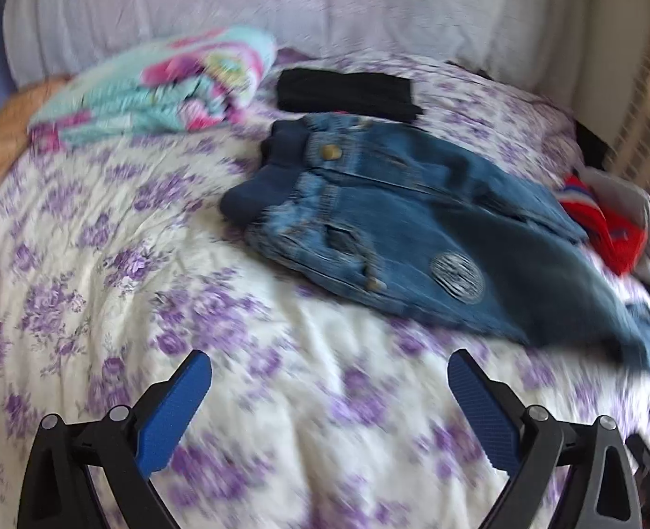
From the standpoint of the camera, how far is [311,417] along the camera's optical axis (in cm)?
13.3

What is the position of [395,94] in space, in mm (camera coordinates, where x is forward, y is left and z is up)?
(496, -140, 343)

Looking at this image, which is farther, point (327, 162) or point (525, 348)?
point (327, 162)

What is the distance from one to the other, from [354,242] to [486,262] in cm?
12.3

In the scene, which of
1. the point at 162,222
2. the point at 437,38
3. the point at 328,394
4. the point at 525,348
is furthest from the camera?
the point at 437,38

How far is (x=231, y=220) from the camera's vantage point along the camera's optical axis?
0.716 ft

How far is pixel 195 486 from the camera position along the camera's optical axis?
9.6 cm

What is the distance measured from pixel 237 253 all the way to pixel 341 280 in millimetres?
77

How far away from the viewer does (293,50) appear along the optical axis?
0.586 meters

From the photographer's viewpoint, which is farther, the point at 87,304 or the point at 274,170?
the point at 274,170

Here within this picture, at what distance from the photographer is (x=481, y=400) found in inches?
2.98

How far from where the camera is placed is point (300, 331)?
0.169 meters

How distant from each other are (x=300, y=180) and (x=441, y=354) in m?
0.184

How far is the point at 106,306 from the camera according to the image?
15.2cm

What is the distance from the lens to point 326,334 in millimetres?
171

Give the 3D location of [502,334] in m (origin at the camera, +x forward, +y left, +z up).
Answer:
(0.176, -0.129, -0.050)

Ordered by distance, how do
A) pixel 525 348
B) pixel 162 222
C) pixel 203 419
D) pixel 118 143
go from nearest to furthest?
pixel 203 419 < pixel 525 348 < pixel 162 222 < pixel 118 143

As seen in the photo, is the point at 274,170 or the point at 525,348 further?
the point at 274,170

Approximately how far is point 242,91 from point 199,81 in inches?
2.37

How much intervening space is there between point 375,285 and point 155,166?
0.274 meters

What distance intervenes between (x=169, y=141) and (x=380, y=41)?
578 mm

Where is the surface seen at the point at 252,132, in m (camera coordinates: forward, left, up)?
(0.340, 0.094, 0.172)

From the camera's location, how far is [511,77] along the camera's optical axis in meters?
0.592
